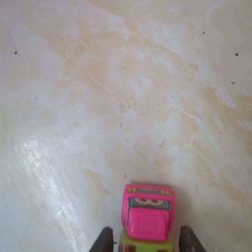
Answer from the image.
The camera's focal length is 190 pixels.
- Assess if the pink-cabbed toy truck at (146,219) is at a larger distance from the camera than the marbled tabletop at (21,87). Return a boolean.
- false
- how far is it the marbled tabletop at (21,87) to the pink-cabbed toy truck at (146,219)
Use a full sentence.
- Measured in 3D, the distance from the marbled tabletop at (21,87) to the pink-cabbed toy truck at (146,219) is 11.2 cm.
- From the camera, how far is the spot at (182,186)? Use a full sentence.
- The photo places the spot at (182,186) at a depth of 11.4 cm.
